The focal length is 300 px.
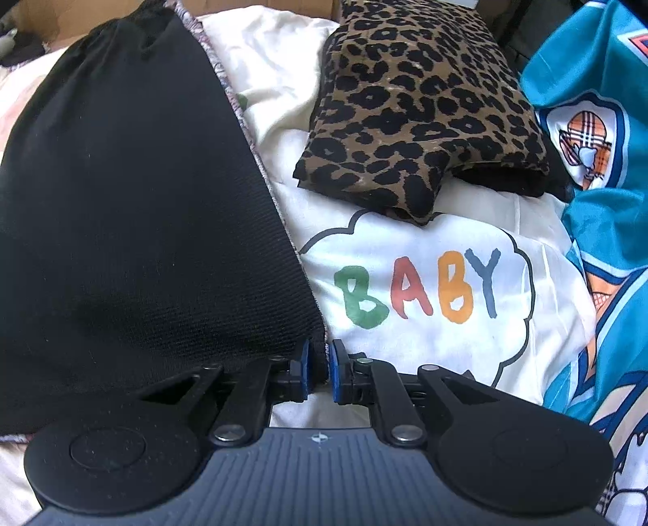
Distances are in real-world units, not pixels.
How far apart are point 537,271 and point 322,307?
0.182 meters

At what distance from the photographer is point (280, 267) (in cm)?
16.6

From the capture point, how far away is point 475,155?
0.621 feet

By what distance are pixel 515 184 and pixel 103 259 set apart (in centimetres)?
33.7

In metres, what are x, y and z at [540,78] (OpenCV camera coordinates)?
(0.252, -0.227, 0.222)

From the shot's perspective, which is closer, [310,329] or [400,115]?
[310,329]

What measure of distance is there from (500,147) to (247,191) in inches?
7.62

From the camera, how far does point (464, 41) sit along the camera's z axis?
21.7cm

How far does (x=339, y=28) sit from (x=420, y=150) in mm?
170

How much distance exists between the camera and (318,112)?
224mm

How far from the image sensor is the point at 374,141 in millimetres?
205

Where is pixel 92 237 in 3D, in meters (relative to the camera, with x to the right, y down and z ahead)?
(-0.170, -0.026, 0.170)

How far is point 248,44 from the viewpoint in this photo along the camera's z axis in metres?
0.274

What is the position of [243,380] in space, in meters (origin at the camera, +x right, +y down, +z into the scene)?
(-0.024, 0.032, 0.081)

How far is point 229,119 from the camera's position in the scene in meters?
0.208

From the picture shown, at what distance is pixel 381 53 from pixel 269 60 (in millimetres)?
144

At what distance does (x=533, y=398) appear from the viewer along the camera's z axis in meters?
0.180

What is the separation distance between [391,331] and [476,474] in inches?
5.67

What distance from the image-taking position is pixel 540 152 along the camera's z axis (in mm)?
195

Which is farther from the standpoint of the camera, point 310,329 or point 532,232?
point 532,232
